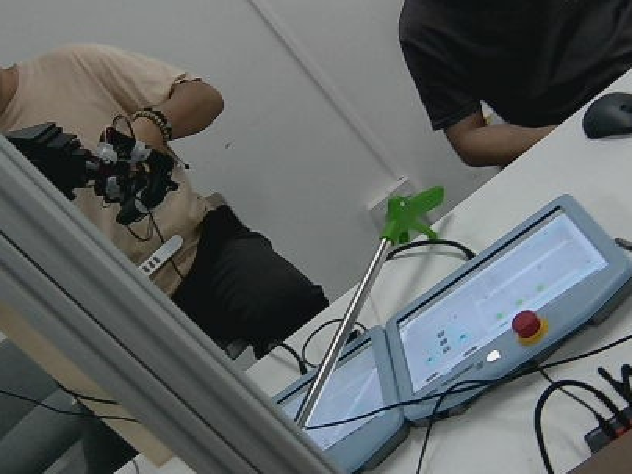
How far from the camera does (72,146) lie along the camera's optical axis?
106.8 centimetres

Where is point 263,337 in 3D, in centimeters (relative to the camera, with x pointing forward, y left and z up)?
(134.4, 9.7, -18.6)

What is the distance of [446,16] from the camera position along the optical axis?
1.434m

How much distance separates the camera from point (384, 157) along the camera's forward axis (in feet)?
7.887

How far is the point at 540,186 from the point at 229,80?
141.4cm

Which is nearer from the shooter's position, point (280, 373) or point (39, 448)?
point (280, 373)

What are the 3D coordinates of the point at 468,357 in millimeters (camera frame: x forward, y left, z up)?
(829, -173, -137)

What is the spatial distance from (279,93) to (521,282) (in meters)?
1.559

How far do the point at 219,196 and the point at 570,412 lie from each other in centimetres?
111.3

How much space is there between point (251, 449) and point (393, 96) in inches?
78.66

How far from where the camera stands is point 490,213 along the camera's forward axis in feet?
3.603

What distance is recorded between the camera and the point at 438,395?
80.6 cm

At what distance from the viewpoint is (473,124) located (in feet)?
4.851

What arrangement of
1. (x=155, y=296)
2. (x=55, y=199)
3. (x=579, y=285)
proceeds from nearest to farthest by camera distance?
(x=55, y=199), (x=155, y=296), (x=579, y=285)

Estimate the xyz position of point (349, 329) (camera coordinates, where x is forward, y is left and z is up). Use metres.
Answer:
(0.987, -0.046, -0.125)

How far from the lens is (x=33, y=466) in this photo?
7.740 feet

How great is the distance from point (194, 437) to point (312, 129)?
6.395 feet

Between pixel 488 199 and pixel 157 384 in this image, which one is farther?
pixel 488 199

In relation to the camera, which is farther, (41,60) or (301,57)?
(301,57)

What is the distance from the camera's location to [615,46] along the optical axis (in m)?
1.384

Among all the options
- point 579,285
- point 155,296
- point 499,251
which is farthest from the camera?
point 499,251

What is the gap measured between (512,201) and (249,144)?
138.3 cm

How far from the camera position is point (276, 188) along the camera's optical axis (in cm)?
240.4
